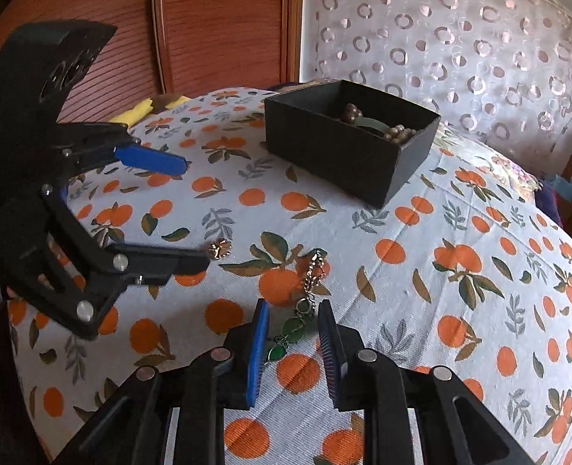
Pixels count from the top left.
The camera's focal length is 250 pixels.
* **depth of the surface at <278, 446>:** 8.1 cm
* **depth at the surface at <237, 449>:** 7.9 cm
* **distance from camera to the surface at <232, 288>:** 13.8 cm
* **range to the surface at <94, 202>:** 19.8 cm
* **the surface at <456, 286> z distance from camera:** 13.4 cm
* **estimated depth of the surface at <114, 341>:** 11.1 cm
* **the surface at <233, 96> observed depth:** 38.1 cm
